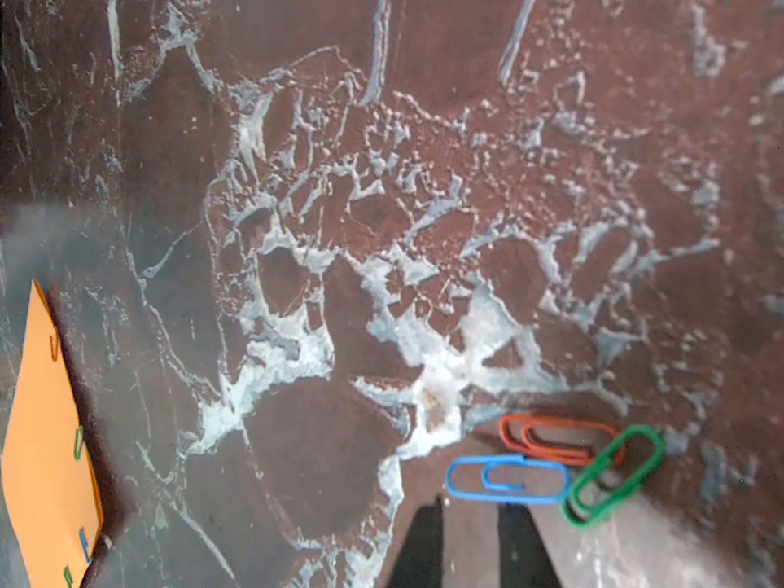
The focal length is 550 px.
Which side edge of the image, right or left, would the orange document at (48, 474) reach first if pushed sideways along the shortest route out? left
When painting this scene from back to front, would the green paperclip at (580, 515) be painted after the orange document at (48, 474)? yes
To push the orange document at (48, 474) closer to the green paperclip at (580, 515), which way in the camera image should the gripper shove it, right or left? right
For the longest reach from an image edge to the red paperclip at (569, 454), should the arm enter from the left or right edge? left
